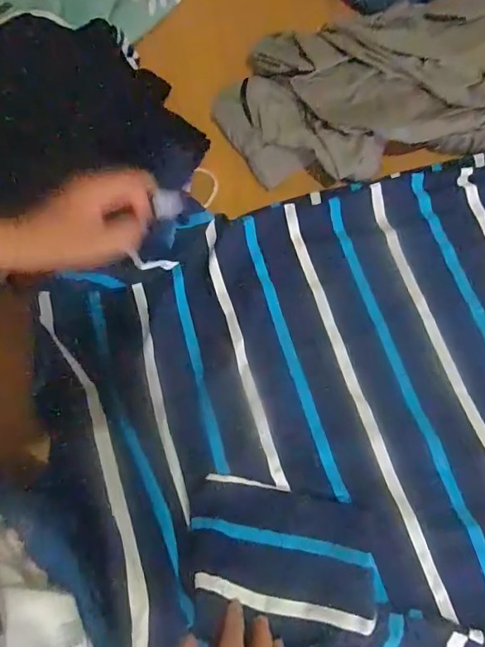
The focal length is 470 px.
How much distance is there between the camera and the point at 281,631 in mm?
415

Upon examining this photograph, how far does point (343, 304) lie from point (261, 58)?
12.91 inches

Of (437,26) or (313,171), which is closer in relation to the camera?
(313,171)

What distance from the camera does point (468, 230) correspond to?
0.524 metres

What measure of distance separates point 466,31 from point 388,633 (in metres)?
0.716

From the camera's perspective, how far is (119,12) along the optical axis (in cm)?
66.6

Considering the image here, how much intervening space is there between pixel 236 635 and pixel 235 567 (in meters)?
0.059

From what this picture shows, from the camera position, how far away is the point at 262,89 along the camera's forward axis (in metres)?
0.550

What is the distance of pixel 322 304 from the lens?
19.93 inches

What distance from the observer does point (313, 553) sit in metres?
0.439

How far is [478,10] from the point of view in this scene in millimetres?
603

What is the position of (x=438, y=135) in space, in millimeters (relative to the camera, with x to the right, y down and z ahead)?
(223, -213, 514)

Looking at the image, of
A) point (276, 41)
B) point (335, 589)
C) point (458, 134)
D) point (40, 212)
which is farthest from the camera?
point (276, 41)

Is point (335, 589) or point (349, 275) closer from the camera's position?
point (335, 589)

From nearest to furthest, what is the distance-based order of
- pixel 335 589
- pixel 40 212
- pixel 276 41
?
pixel 40 212 < pixel 335 589 < pixel 276 41

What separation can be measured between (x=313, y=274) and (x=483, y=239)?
7.87 inches

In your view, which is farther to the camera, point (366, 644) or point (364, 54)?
point (364, 54)

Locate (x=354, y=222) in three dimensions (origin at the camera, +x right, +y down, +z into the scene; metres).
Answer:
(0.134, -0.120, 0.543)

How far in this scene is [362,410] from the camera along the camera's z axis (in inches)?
18.76

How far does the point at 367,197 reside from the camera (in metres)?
0.534

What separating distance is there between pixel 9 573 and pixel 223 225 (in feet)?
1.237

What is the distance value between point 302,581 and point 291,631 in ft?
0.129

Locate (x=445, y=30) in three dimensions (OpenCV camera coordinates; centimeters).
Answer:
(27.5, -39.5, 60.8)
